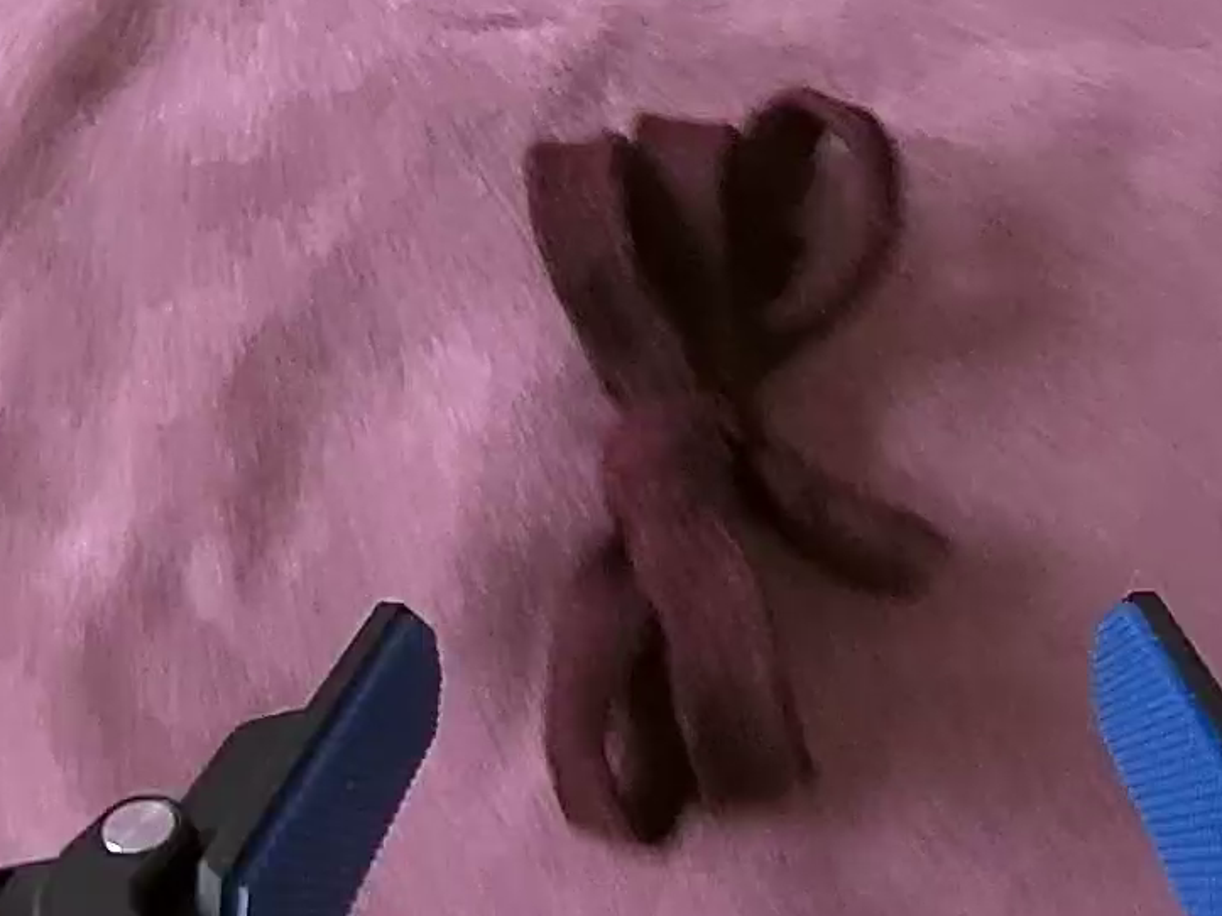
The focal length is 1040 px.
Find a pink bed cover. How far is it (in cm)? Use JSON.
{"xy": [5, 14], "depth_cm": 13.0}
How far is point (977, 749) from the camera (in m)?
0.153
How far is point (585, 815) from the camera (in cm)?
13.7
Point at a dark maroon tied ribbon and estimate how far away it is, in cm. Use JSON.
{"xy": [700, 250], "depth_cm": 13.7}
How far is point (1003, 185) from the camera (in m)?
0.159
